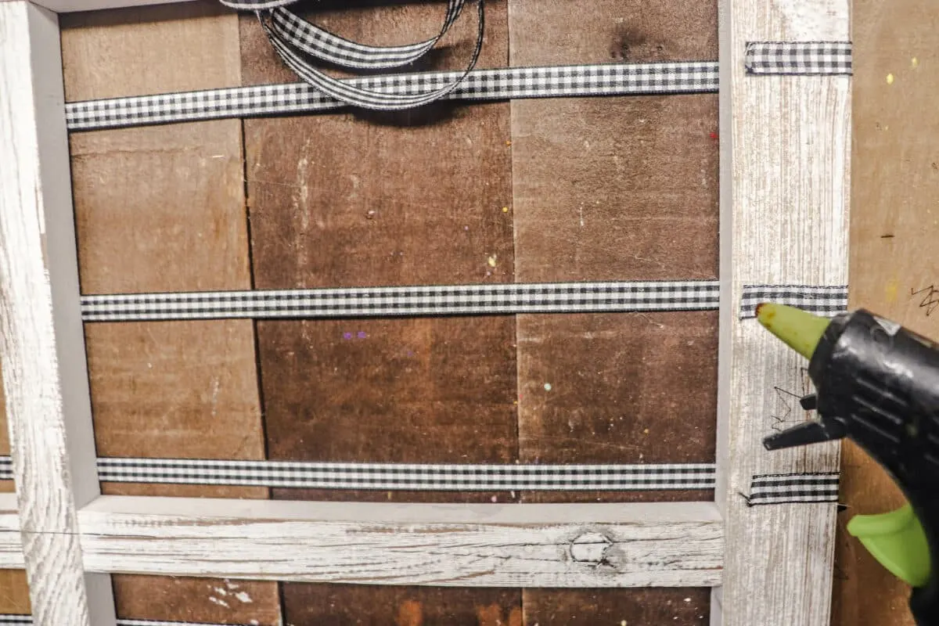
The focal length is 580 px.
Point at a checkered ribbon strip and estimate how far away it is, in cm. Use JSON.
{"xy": [394, 84], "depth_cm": 26.2}
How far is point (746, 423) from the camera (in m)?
0.250
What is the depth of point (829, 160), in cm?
24.2
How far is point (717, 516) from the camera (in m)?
0.260
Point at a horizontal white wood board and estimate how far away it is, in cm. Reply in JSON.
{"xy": [408, 544], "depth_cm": 26.6}
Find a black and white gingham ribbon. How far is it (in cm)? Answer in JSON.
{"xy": [459, 304], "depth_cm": 26.6}
